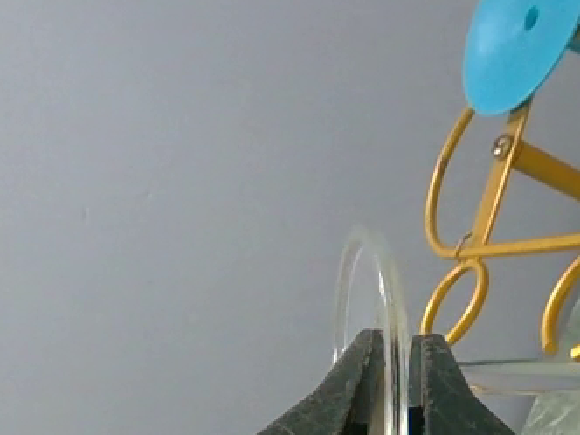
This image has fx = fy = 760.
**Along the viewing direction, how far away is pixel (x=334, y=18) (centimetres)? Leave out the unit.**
66.4

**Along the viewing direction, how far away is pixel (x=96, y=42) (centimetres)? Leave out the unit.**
63.5

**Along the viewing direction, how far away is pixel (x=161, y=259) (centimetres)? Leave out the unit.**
66.5

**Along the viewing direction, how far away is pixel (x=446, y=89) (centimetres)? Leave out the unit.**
68.9

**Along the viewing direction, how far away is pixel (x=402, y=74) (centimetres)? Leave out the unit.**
68.0

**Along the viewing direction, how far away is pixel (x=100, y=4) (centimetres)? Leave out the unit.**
63.2

